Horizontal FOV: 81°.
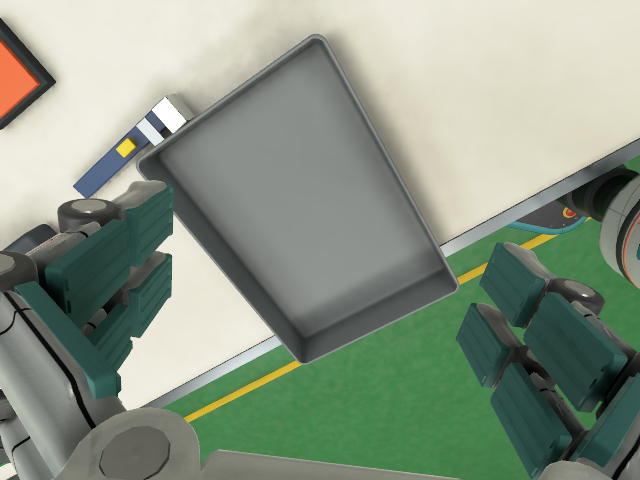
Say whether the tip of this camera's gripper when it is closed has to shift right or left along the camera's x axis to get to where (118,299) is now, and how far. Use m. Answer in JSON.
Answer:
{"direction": "left", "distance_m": 0.065}

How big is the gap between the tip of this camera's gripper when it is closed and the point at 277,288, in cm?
52.9

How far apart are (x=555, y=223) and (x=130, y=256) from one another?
1.507 metres

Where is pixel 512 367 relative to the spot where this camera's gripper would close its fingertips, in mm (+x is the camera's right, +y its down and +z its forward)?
(59, 30, -26)

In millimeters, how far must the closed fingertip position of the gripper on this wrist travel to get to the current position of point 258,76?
385

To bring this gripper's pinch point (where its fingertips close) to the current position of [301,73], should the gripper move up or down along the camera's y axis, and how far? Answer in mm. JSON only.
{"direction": "up", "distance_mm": 242}

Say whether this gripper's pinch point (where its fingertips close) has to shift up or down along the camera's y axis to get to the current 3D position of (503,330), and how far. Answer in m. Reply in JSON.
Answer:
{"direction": "down", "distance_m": 0.022}

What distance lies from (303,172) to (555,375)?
505 mm

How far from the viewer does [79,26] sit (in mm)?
502

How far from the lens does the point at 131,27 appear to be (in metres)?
0.503

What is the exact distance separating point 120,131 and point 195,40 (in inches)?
6.90

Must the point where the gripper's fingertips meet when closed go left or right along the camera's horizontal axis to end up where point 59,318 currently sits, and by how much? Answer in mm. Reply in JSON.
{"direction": "left", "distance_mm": 49}

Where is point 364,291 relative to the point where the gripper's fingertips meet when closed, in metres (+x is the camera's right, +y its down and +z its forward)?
(0.076, 0.080, 0.520)

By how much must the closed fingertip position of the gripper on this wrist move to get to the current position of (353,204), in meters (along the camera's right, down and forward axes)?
(0.050, -0.068, 0.452)

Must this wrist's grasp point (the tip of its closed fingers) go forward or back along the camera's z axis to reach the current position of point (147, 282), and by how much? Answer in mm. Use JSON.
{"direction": "back", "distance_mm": 22}

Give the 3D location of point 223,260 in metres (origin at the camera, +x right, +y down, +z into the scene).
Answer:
(-0.150, 0.032, 0.587)

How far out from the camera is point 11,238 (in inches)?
24.92

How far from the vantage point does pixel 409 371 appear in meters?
1.885

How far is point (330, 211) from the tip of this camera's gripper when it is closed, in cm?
46.1

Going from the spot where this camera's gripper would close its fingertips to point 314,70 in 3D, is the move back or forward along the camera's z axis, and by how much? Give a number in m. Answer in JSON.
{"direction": "forward", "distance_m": 0.371}
